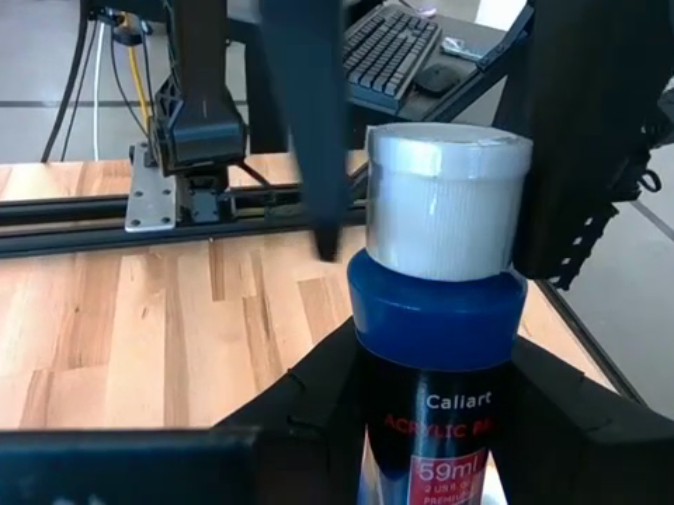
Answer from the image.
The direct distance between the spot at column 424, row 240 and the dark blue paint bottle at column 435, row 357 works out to 0.7 inches.
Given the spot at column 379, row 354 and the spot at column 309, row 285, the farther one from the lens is the spot at column 309, row 285.
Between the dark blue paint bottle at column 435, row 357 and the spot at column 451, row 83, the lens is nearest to the dark blue paint bottle at column 435, row 357.
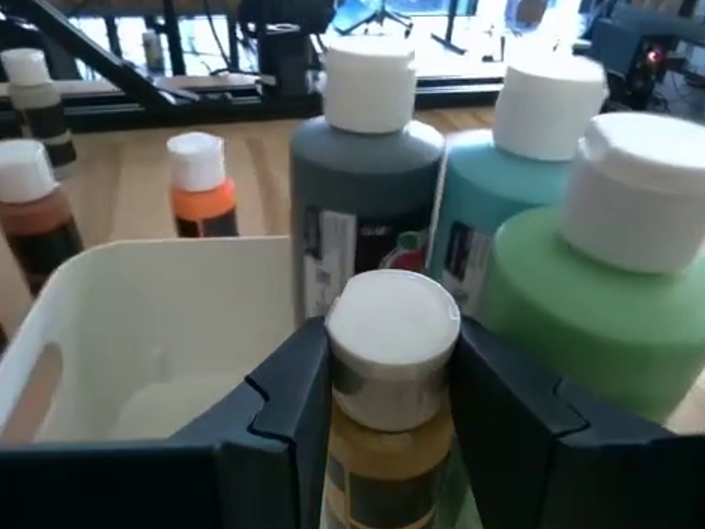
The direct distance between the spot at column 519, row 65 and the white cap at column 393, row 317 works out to 3.2 inches.
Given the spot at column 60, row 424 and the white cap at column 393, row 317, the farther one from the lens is the spot at column 60, row 424.
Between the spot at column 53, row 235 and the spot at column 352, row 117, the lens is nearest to the spot at column 352, row 117.
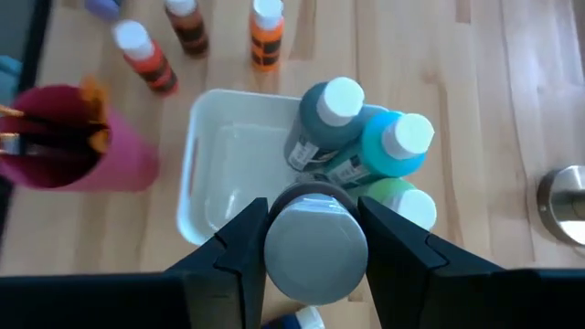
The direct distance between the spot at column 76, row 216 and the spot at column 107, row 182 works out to 4.8 inches.
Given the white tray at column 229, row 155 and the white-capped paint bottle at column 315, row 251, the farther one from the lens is the white tray.
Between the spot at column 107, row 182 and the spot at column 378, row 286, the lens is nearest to the spot at column 378, row 286.
